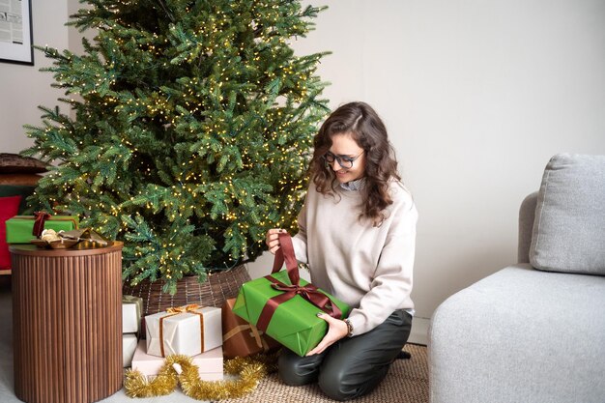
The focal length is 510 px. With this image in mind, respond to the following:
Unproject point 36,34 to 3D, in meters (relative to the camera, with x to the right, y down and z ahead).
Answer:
(-1.93, -1.21, 3.71)

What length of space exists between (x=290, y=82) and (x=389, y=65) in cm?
70

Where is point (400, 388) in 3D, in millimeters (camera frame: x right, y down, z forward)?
(366, 696, 1910)

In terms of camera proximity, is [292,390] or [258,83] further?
[258,83]

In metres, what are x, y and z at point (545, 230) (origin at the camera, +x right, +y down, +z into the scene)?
(0.83, 0.10, 1.74)

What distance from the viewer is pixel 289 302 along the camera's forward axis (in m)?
1.70

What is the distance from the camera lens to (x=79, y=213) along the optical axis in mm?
2084

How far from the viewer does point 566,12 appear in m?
2.29

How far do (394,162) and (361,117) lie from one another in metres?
0.21

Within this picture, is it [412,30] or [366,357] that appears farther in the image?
[412,30]

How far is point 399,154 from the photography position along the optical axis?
2676 millimetres

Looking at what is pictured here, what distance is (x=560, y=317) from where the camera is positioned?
126cm

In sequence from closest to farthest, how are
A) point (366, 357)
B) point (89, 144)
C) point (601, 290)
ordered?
point (601, 290)
point (366, 357)
point (89, 144)

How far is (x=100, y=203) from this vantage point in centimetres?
208

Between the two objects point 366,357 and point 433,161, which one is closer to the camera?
point 366,357

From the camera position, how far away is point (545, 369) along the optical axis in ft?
4.01

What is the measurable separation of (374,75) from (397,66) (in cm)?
13

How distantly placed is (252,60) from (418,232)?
121 centimetres

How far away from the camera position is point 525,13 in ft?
7.79

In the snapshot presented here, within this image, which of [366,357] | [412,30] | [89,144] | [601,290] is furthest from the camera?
[412,30]

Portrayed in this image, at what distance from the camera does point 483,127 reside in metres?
2.48

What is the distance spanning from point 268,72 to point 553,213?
1268 millimetres

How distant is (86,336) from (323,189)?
0.98 meters
